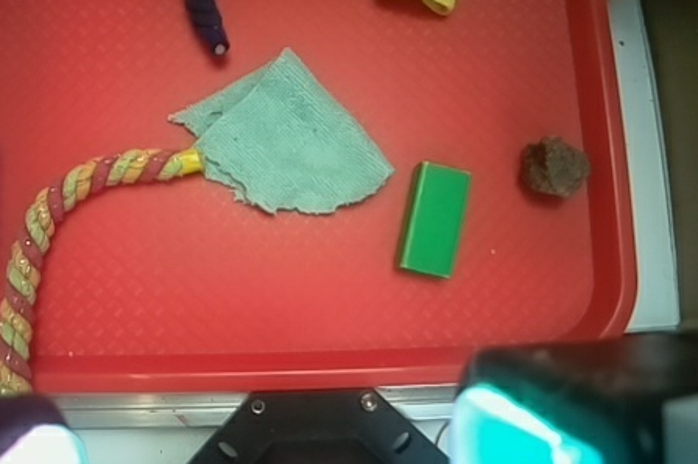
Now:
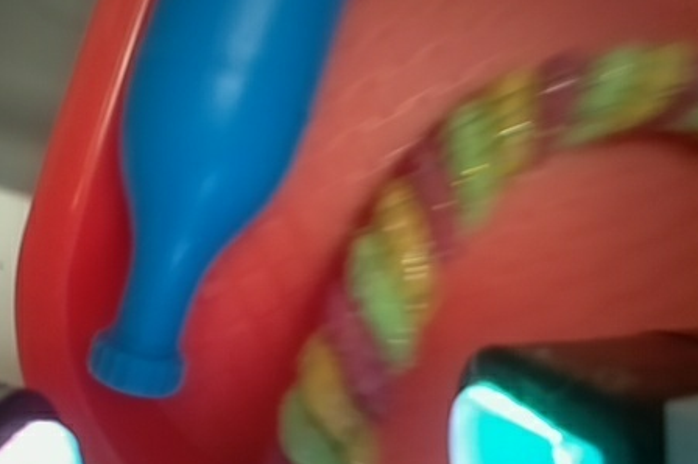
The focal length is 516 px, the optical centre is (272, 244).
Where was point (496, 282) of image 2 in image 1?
[79, 260]
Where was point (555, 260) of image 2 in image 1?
[99, 245]
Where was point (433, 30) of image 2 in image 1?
[33, 178]
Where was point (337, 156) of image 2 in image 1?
[11, 235]
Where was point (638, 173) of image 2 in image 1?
[120, 203]
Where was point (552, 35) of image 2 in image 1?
[76, 164]
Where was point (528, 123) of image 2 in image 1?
[51, 206]
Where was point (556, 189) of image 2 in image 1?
[91, 219]
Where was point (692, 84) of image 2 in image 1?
[106, 172]
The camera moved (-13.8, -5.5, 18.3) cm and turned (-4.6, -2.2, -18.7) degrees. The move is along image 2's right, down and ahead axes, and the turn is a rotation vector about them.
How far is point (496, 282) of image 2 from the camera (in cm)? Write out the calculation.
Match in image 1: (79, 260)
Lens distortion: small
Without the rotation = (79, 260) rotated by (4.6, 2.2, 18.7) degrees = (112, 160)
Shift in x = 112 - 496 = -384 px
Pixels from centre = 112 - 272 = -160 px
Depth = (focal length * move right - pixels from centre * move ahead) / shift = (516 * (-13.8) - (-160) * 18.3) / (-384) = (-7120.8 - (-2928)) / (-384) = -4192.8 / (-384) = 10.9 cm
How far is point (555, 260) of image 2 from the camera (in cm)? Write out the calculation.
Match in image 1: (99, 245)
Lens distortion: small
Without the rotation = (99, 245) rotated by (4.6, 2.2, 18.7) degrees = (135, 152)
Shift in x = 135 - 555 = -420 px
Pixels from centre = 135 - 272 = -137 px
Depth = (focal length * move right - pixels from centre * move ahead) / shift = (516 * (-13.8) - (-137) * 18.3) / (-420) = (-7120.8 - (-2507.1)) / (-420) = -4613.7 / (-420) = 11.0 cm
